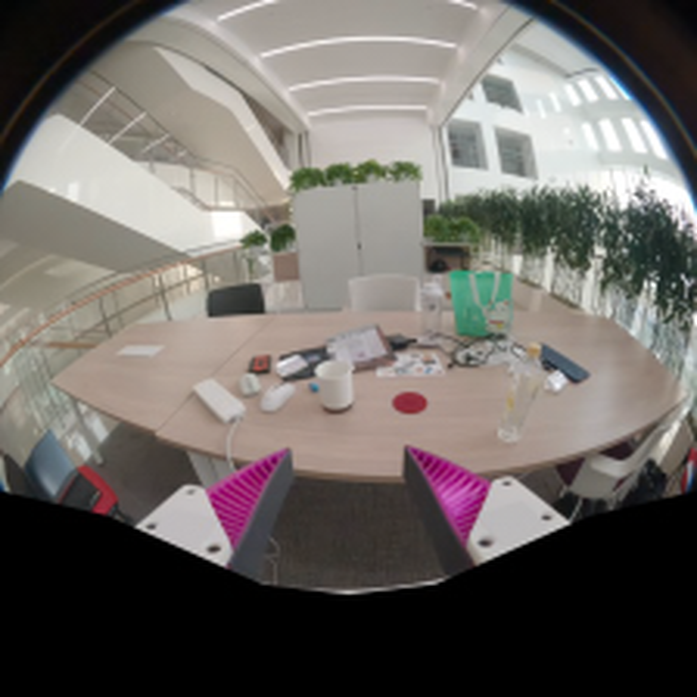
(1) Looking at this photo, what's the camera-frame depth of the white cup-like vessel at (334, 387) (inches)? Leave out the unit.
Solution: 24.5
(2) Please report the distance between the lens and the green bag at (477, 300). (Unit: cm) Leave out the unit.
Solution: 94.6
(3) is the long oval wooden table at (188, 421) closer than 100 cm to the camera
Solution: Yes
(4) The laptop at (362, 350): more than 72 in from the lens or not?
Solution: No
